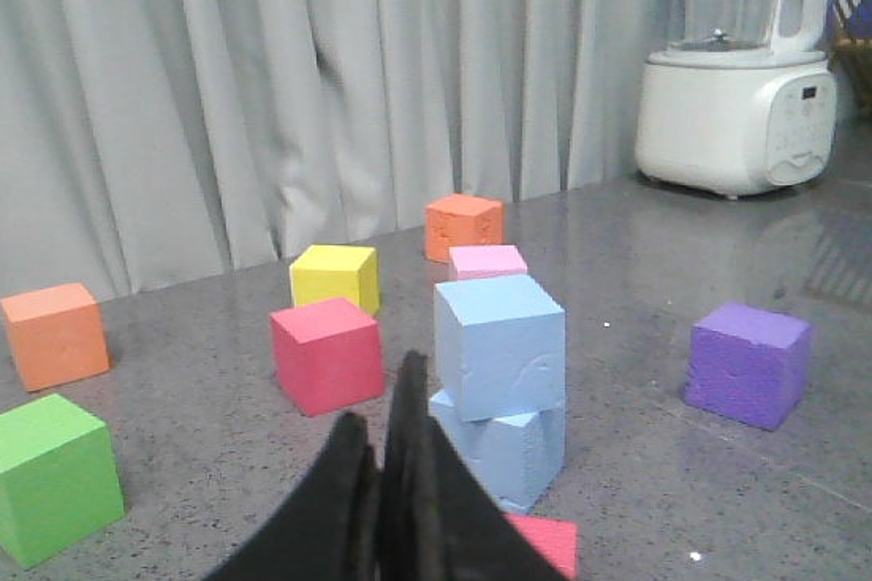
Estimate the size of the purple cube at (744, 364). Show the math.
Real size ≈ 8.2 cm
Edges: (690, 351), (805, 379)
Size in pixels = √((805 − 690)² + (379 − 351)²) = 118 px
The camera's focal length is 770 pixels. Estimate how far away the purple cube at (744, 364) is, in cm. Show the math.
Distance = focal length × real size / size in pixels = 770 × 8.2 / 118 = 53.5 cm
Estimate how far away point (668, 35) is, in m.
1.127
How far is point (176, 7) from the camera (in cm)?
74.5
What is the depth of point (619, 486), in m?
0.465
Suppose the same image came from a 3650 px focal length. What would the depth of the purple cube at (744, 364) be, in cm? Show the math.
Distance = focal length × real size / size in pixels = 3650 × 8.2 / 118 = 253.6 cm
